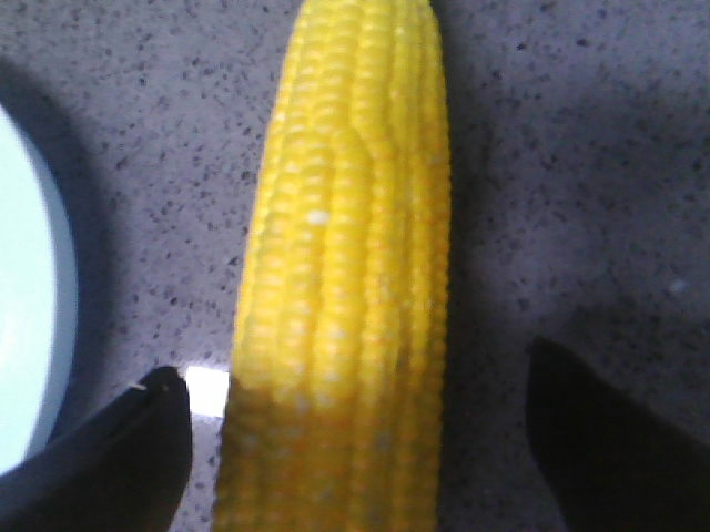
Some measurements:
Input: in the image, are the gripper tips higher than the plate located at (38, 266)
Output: No.
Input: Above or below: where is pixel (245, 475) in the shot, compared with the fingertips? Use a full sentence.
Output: Pixel (245, 475) appears below the fingertips in the shot.
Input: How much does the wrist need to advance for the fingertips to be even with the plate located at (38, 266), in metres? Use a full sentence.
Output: Measured along the approach axis, the fingertips are short of the plate located at (38, 266) by 0.052 m.
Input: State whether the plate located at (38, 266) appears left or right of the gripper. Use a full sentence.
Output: The lateral correction needed for the plate located at (38, 266) is to the left.
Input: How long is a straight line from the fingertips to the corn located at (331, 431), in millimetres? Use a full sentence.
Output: Measured at the fingertips, my distance to the corn located at (331, 431) is 15 mm.
